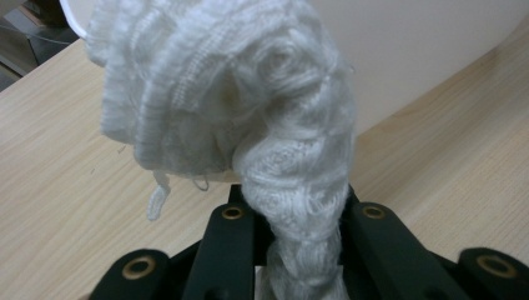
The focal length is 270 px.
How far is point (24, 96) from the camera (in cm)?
32.3
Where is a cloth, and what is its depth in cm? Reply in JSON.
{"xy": [250, 106], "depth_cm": 6.4}
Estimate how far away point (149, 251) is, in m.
0.064
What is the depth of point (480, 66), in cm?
20.8
